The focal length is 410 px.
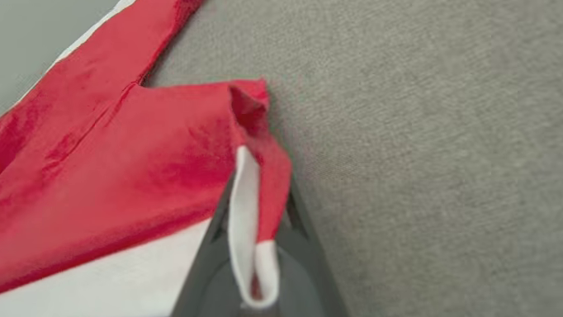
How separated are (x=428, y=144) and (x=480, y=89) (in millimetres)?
26

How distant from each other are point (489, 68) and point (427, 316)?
84mm

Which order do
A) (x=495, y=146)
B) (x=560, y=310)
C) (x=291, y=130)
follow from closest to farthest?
(x=560, y=310), (x=495, y=146), (x=291, y=130)

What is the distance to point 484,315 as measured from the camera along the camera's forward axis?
4.69 inches

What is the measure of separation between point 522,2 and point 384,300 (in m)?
0.116

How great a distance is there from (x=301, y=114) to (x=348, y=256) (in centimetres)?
6.1

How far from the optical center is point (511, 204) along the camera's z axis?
126mm

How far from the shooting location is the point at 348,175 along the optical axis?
0.495 ft

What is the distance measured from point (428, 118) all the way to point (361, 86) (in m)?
0.030

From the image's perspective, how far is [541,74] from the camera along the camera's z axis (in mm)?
136

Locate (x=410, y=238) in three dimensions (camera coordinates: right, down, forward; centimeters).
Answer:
(4.0, 2.4, 13.4)

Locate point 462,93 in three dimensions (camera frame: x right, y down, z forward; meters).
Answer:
(0.062, -0.022, 0.145)

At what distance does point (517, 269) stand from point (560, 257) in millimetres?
11

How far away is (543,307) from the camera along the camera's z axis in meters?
0.114

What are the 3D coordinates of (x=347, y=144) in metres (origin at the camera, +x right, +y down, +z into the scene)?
(0.024, -0.005, 0.156)

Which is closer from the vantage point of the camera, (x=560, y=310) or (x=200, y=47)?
(x=560, y=310)

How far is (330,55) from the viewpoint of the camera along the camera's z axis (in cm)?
17.9

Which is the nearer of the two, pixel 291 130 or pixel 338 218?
pixel 338 218

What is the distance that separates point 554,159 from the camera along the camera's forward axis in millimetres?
125

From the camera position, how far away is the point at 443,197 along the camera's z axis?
0.134 metres

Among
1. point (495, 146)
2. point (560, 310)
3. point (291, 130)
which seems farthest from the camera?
point (291, 130)

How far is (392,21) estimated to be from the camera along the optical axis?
172 mm

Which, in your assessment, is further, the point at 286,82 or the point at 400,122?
the point at 286,82
